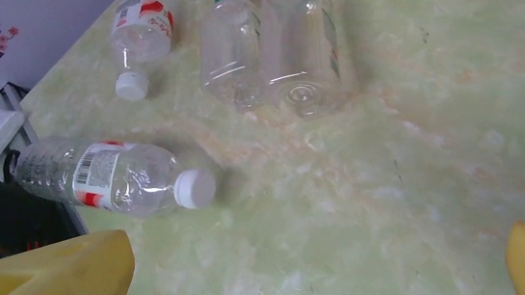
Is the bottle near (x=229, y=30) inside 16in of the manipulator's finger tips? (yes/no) yes
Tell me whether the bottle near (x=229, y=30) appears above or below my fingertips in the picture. above
